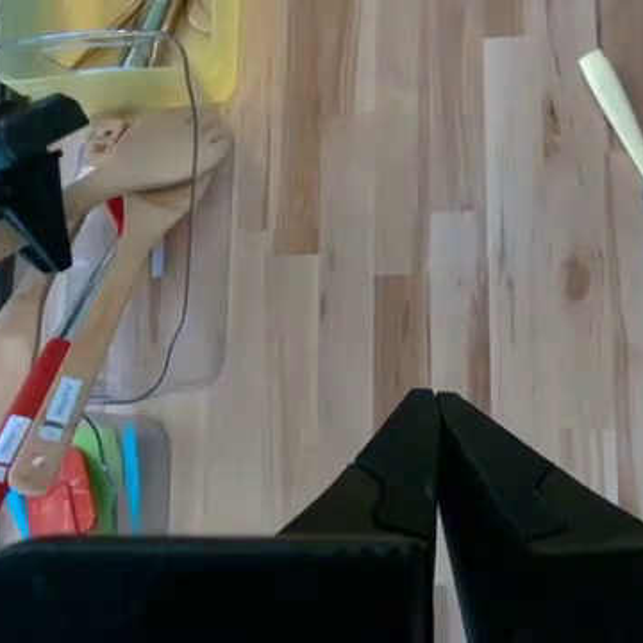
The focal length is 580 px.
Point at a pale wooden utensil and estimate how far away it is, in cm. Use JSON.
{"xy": [154, 208], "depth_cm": 43.9}
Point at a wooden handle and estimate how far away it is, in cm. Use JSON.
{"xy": [599, 72], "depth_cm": 44.2}
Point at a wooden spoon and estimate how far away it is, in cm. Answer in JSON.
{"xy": [147, 163], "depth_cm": 44.6}
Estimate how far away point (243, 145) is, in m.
0.486
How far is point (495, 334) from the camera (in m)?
0.439
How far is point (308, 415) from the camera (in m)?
0.453
